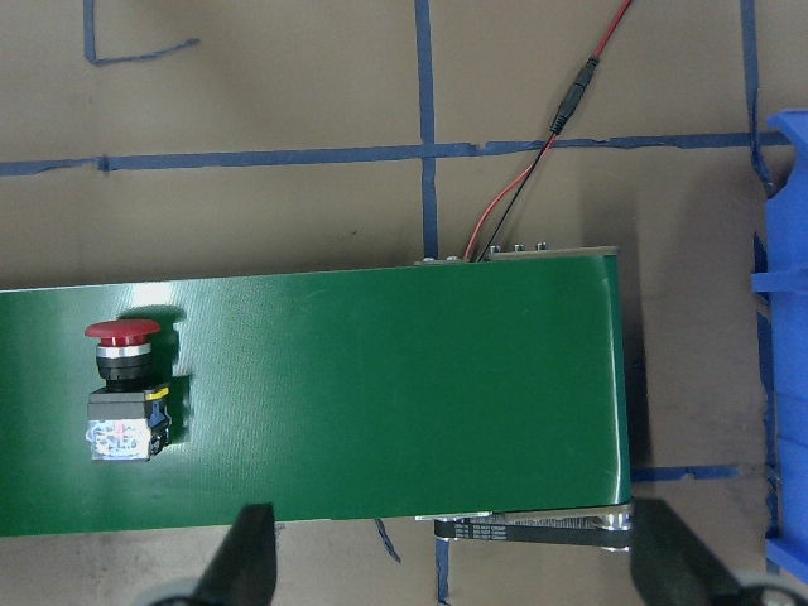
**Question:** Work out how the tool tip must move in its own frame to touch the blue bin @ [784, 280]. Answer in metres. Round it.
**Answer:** right 0.23 m, up 0.05 m and forward 0.23 m

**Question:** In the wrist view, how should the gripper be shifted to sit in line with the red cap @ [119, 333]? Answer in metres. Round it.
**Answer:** left 0.18 m and up 0.02 m

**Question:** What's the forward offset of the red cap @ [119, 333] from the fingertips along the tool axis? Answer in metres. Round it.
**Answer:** around 0.18 m

